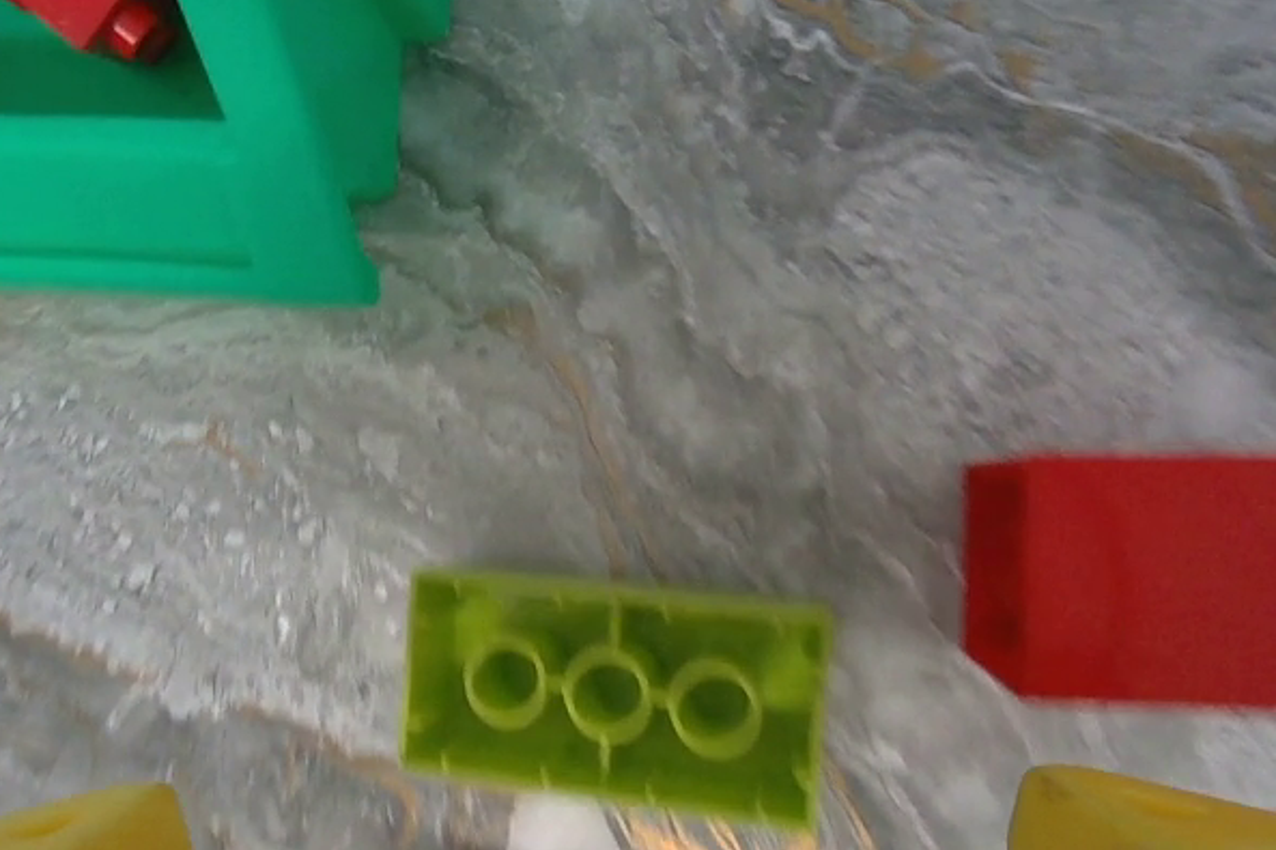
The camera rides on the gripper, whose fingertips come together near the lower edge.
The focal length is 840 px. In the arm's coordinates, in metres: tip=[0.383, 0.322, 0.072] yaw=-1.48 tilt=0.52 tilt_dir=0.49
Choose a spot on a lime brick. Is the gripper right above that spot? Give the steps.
Lime brick: pixel (616, 691)
Where the gripper would land: (648, 739)
Offset right in the image ≈ -0.005 m
Offset up in the image ≈ 0.007 m
Image right, in the arm's axes = (cos(yaw), sin(yaw)) = (cos(-1.48), sin(-1.48)) = (0.091, -0.996)
Image up, in the arm's axes = (-sin(yaw), cos(yaw)) = (0.996, 0.091)
Move = offset right × image right + offset up × image up = -0.005 × (0.091, -0.996) + 0.007 × (0.996, 0.091) = (0.007, 0.006) m
Goal = tip + move = (0.383, 0.322) + (0.007, 0.006) = (0.390, 0.328) m
Distance to move = √(0.007² + 0.006²) = 0.009 m
Lined up (within 0.02 m)? 0.009 < 0.02, so yes
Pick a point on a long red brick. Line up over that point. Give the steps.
Long red brick: pixel (1126, 573)
Where the gripper would land: (648, 739)
Offset right in the image ≈ 0.062 m
Offset up in the image ≈ 0.024 m
Image right, in the arm's axes = (cos(yaw), sin(yaw)) = (cos(-1.48), sin(-1.48)) = (0.091, -0.996)
Image up, in the arm's axes = (-sin(yaw), cos(yaw)) = (0.996, 0.091)
Move = offset right × image right + offset up × image up = 0.062 × (0.091, -0.996) + 0.024 × (0.996, 0.091) = (0.030, -0.060) m
Goal = tip + move = (0.383, 0.322) + (0.030, -0.060) = (0.413, 0.262) m
Distance to move = √(0.030² + (-0.060)²) = 0.067 m
Lined up to begin with (within 0.02 m)? 0.067 ≥ 0.02, so no
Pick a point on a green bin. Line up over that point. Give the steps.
Green bin: pixel (222, 196)
Where the gripper would land: (648, 739)
Offset right in the image ≈ -0.052 m
Offset up in the image ≈ 0.078 m
Image right, in the arm's axes = (cos(yaw), sin(yaw)) = (cos(-1.48), sin(-1.48)) = (0.091, -0.996)
Image up, in the arm's axes = (-sin(yaw), cos(yaw)) = (0.996, 0.091)
Move = offset right × image right + offset up × image up = -0.052 × (0.091, -0.996) + 0.078 × (0.996, 0.091) = (0.073, 0.059) m
Goal = tip + move = (0.383, 0.322) + (0.073, 0.059) = (0.456, 0.381) m
Distance to move = √(0.073² + 0.059²) = 0.094 m
Lined up to begin with (within 0.02 m)? 0.094 ≥ 0.02, so no
